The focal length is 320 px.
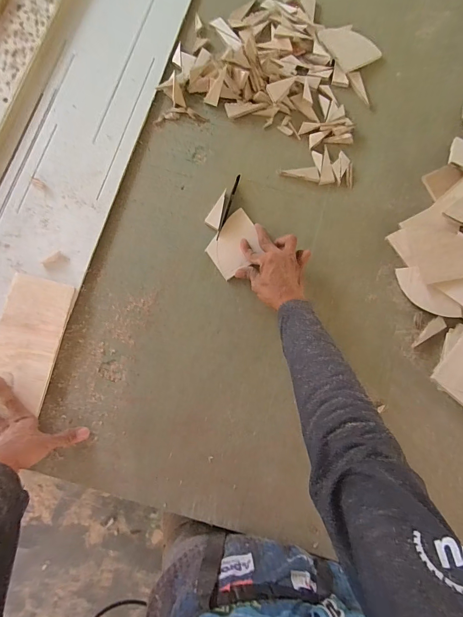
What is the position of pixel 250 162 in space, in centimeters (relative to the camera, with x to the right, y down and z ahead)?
(3.6, -28.1, 61.4)

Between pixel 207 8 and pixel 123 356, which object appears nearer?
pixel 123 356

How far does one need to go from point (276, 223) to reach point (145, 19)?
47.1 centimetres

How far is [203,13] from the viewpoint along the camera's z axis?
2.096 feet

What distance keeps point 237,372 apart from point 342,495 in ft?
0.90

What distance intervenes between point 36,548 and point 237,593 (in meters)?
1.16

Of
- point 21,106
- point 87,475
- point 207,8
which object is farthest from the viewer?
point 207,8

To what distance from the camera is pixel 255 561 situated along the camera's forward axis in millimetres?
444

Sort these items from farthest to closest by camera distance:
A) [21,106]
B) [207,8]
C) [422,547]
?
1. [207,8]
2. [21,106]
3. [422,547]

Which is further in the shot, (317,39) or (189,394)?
(317,39)

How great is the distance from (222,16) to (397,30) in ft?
1.22

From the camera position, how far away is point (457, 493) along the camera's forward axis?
521mm

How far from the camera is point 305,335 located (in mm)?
438

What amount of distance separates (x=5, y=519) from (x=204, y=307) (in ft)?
1.24

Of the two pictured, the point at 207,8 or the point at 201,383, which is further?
the point at 207,8

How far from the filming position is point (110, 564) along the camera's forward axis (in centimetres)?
117.9

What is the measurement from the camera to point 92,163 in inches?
22.85

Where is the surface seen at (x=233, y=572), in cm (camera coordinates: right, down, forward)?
(0.2, 35.1, 42.6)

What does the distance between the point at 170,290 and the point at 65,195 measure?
0.823ft

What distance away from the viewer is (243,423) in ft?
1.79

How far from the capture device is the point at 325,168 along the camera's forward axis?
61.5cm

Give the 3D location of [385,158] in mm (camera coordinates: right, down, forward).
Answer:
(304, -296, 633)

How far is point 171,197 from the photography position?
23.50 inches
